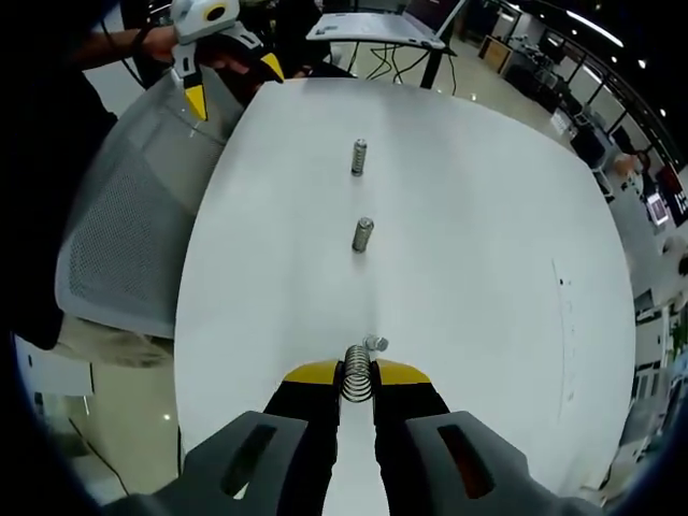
Prompt: Give me the depth of the spot at (378, 286). In m, please.
Response: ~0.247 metres

Prompt: Straight-line distance, the spring located at (357, 388) to the spot at (232, 405) (m)?
Response: ~0.183 metres

Prompt: Which is at less depth: the spring located at (357, 388) or the spot at (232, 405)?
Response: The spring located at (357, 388)

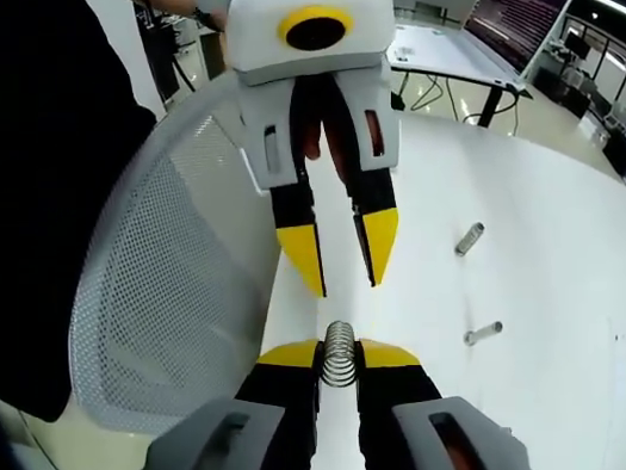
Prompt: Give me the depth of the spot at (490, 345). In m, please.
Response: ~0.215 metres

Prompt: Straight-line distance, the spot at (301, 325) to the spring located at (340, 365) (m)?
Response: ~0.152 metres

Prompt: Which is at less depth: the spot at (493, 401) or the spring located at (340, 365)?
Response: The spring located at (340, 365)

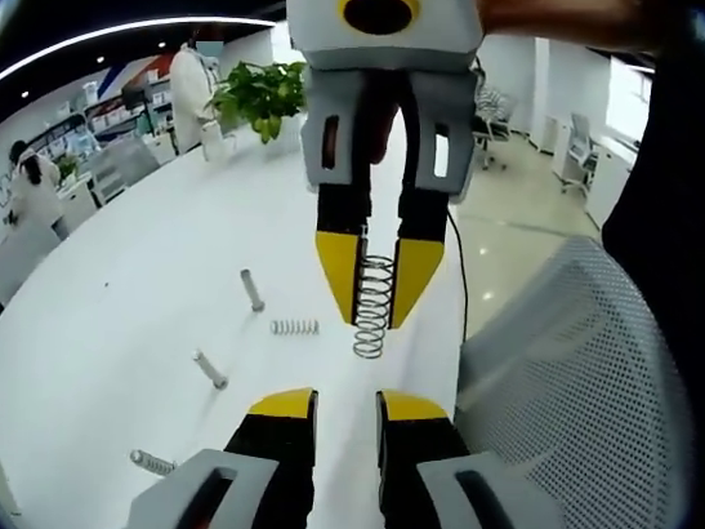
Prompt: Give me the depth of the spot at (465, 343). In m, please.
Response: ~0.265 metres

Prompt: Straight-line distance, the loose spring located at (295, 327) to the held spring located at (373, 312) (m)?
Response: ~0.182 metres

Prompt: Which is at less depth: the held spring located at (373, 312) or the loose spring located at (295, 327)?
Response: The held spring

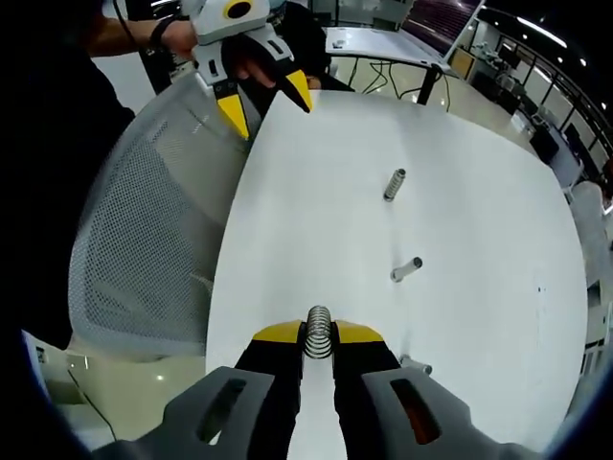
Prompt: Give me the depth of the spring located at (318, 343). In m, please.
Response: ~0.104 metres

Prompt: Straight-line distance, the spring located at (318, 343) to the spot at (400, 131) (m)?
Response: ~0.399 metres

Prompt: Which is at less depth: the spot at (295, 317) or the spot at (408, 156)?
Response: The spot at (295, 317)

